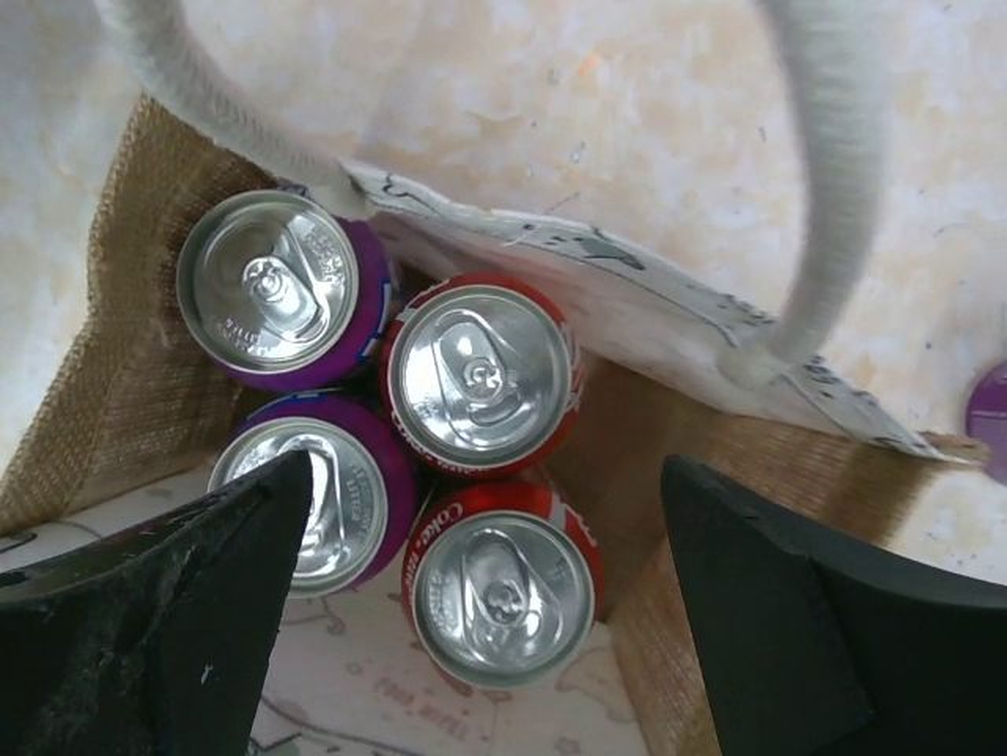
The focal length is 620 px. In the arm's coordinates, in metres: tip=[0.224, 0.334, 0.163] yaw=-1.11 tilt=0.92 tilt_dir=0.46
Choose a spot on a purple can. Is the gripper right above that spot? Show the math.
Purple can: pixel (365, 504)
Spot straight below the gripper: (488, 457)
Gap right in the picture ≈ -0.036 m
Gap up in the picture ≈ -0.014 m
Picture right, in the arm's axes = (cos(yaw), sin(yaw)) = (cos(-1.11), sin(-1.11)) = (0.445, -0.896)
Picture up, in the arm's axes = (-sin(yaw), cos(yaw)) = (0.896, 0.445)
Move = gap right * picture right + gap up * picture up = -0.036 * (0.445, -0.896) + (-0.014) * (0.896, 0.445) = (-0.029, 0.026) m
Goal = tip + move = (0.224, 0.334) + (-0.029, 0.026) = (0.195, 0.360) m
Length of the move = sqrt((-0.029)^2 + 0.026^2) = 0.039 m
Lined up (within 0.02 m)? 0.039 >= 0.02, so no
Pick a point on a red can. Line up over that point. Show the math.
Red can: pixel (483, 366)
Spot straight below the gripper: (488, 457)
Gap right in the picture ≈ -0.001 m
Gap up in the picture ≈ 0.026 m
Picture right, in the arm's axes = (cos(yaw), sin(yaw)) = (cos(-1.11), sin(-1.11)) = (0.445, -0.896)
Picture up, in the arm's axes = (-sin(yaw), cos(yaw)) = (0.896, 0.445)
Move = gap right * picture right + gap up * picture up = -0.001 * (0.445, -0.896) + 0.026 * (0.896, 0.445) = (0.023, 0.012) m
Goal = tip + move = (0.224, 0.334) + (0.023, 0.012) = (0.247, 0.346) m
Length of the move = sqrt(0.023^2 + 0.012^2) = 0.026 m
Lined up to begin with (within 0.02 m)? 0.026 >= 0.02, so no
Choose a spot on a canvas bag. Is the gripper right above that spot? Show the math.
Canvas bag: pixel (137, 408)
Spot straight below the gripper: (488, 457)
Gap right in the picture ≈ -0.104 m
Gap up in the picture ≈ 0.014 m
Picture right, in the arm's axes = (cos(yaw), sin(yaw)) = (cos(-1.11), sin(-1.11)) = (0.445, -0.896)
Picture up, in the arm's axes = (-sin(yaw), cos(yaw)) = (0.896, 0.445)
Move = gap right * picture right + gap up * picture up = -0.104 * (0.445, -0.896) + 0.014 * (0.896, 0.445) = (-0.034, 0.099) m
Goal = tip + move = (0.224, 0.334) + (-0.034, 0.099) = (0.190, 0.433) m
Length of the move = sqrt((-0.034)^2 + 0.099^2) = 0.105 m
Lined up (within 0.02 m)? 0.105 >= 0.02, so no
